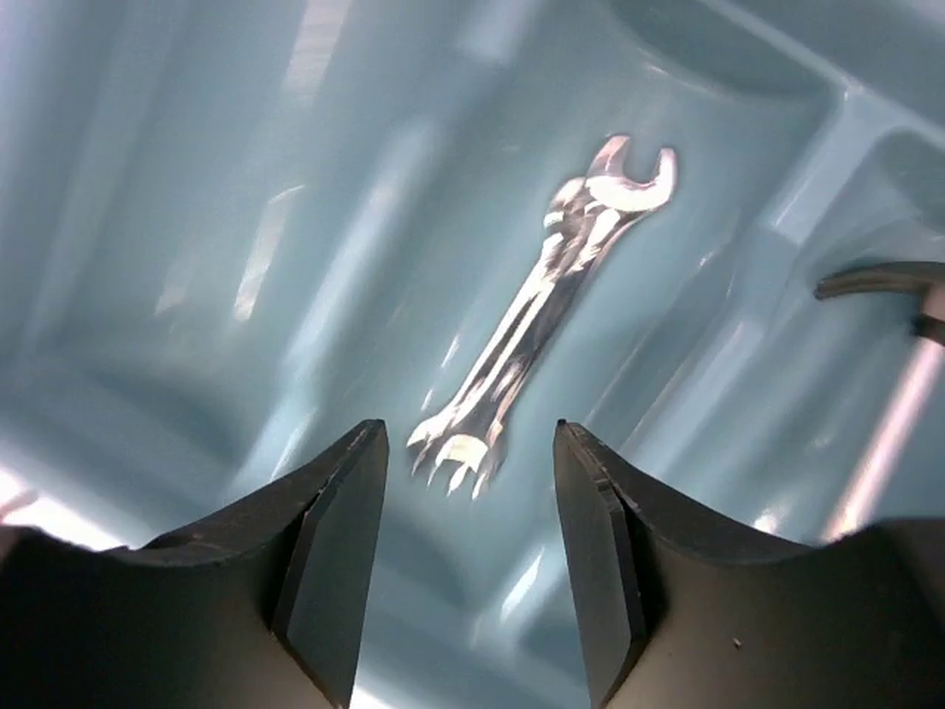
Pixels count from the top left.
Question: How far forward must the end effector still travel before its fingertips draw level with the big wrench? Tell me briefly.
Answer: Approximately 12.2 cm.

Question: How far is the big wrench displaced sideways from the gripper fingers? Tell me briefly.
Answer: Roughly 5.4 cm to the right for the big wrench.

